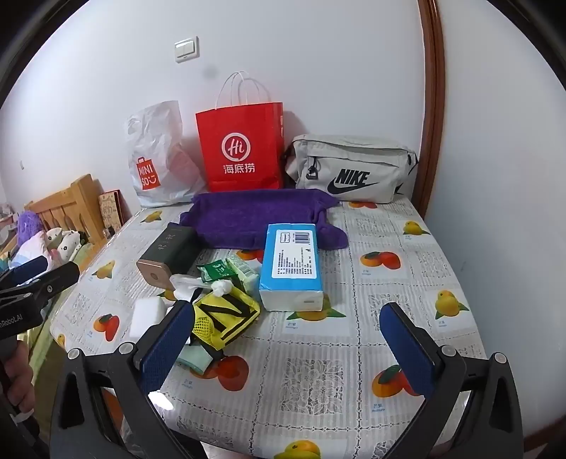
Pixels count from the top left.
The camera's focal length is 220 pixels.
Given 0.15 metres, is the spot at pixel 272,239 nearer the camera than that? True or false?
=> False.
farther from camera: the spot at pixel 299,84 or the spot at pixel 213,286?
=> spot at pixel 299,84
The spot at pixel 473,267 is how far from the camera? Give it in metres. Round it.
=> 0.42
Is the separation between the spot at pixel 399,368 and the camera under 0.4 metres? True or false?
=> True.
Estimate how far from the lens the spot at pixel 353,170 is. Give it in metres. Round it.
=> 0.54
0.45 metres: is the spot at pixel 273,160 farther than that from the camera? True or false?
=> True.
